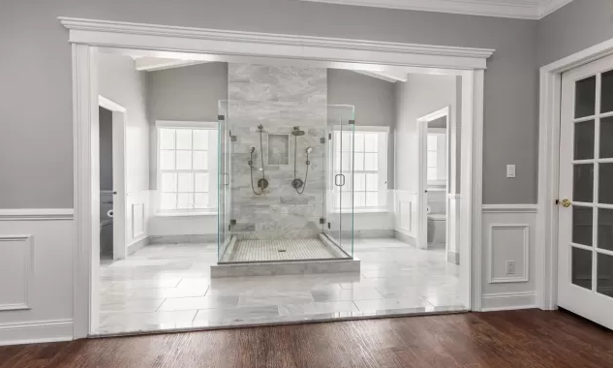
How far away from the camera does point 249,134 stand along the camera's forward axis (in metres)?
5.58

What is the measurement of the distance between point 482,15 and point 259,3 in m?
1.75

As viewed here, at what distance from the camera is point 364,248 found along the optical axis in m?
5.57

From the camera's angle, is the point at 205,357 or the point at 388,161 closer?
the point at 205,357

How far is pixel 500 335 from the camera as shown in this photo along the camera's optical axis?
2.48 metres

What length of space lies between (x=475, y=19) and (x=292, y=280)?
2.94m

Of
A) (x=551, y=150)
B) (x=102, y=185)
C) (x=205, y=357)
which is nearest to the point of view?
(x=205, y=357)

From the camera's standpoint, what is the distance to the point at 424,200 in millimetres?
5578

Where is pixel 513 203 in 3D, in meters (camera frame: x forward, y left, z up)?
(2.97, -1.68, -0.16)

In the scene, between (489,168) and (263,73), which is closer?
(489,168)

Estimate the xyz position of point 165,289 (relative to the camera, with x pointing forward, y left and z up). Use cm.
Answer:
(357, 133, -99)

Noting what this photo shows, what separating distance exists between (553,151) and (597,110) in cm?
42

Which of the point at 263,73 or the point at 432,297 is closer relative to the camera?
the point at 432,297

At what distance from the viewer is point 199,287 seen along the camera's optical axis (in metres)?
3.65

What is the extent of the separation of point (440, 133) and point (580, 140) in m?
3.38

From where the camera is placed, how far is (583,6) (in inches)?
101

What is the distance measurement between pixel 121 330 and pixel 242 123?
3.55 m

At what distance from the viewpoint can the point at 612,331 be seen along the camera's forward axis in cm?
248

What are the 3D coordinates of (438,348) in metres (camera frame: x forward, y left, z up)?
(2.31, -0.83, -1.03)

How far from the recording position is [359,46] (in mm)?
2767

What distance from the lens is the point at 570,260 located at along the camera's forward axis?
112 inches

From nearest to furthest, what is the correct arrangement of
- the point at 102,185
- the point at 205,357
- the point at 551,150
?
1. the point at 205,357
2. the point at 551,150
3. the point at 102,185

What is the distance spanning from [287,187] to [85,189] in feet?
11.1
